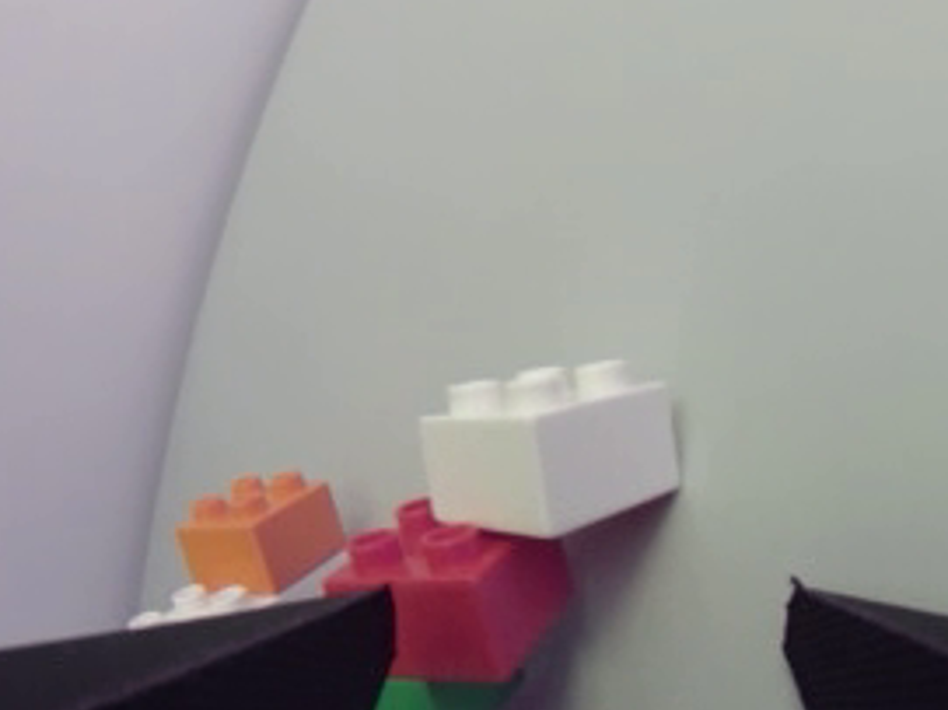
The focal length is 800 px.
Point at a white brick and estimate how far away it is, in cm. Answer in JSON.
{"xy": [547, 456], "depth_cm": 12.0}
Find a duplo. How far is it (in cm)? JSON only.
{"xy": [421, 617], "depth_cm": 12.5}
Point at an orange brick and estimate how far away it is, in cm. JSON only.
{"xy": [260, 529], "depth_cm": 17.7}
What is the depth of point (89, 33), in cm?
30.1
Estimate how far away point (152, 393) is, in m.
0.386
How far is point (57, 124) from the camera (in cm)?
30.8
